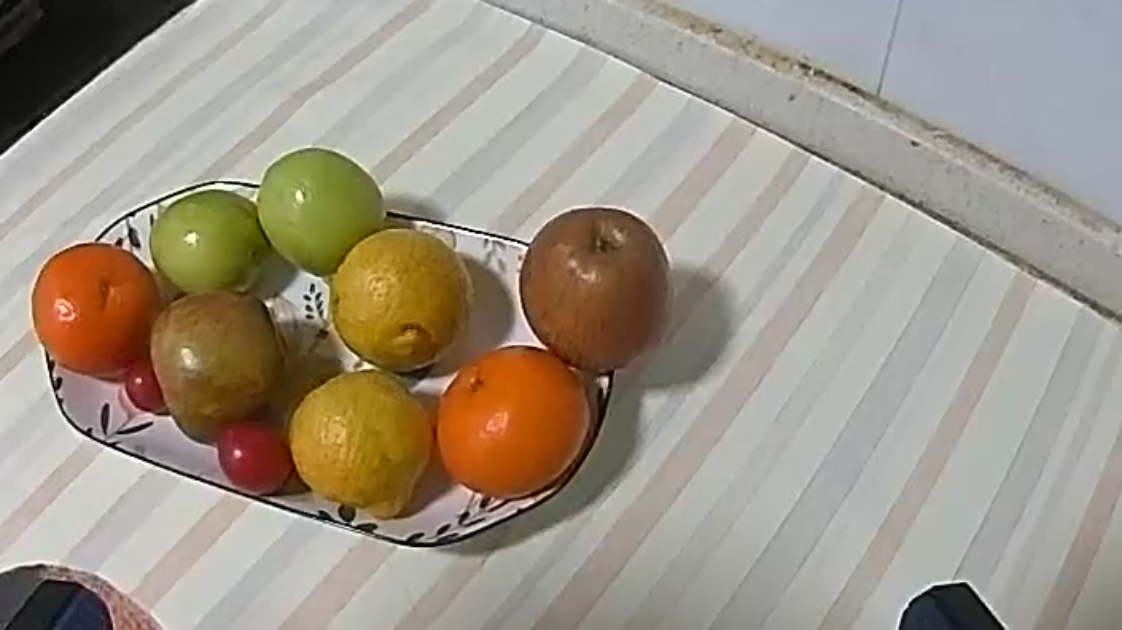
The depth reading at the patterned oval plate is 38.4cm.
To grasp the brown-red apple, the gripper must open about 5.9cm.
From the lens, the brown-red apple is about 37.2cm away.
